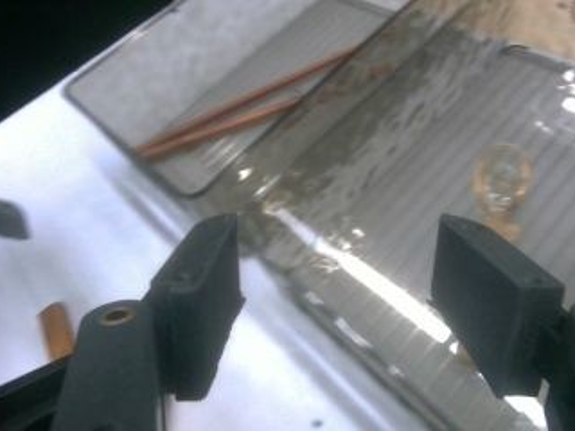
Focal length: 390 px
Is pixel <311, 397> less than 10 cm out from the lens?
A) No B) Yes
A
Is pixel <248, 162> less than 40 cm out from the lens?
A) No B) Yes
B
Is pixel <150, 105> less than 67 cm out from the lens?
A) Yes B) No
A
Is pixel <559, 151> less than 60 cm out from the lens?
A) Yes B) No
A
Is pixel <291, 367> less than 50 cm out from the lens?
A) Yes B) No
A
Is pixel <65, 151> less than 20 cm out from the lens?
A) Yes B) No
B
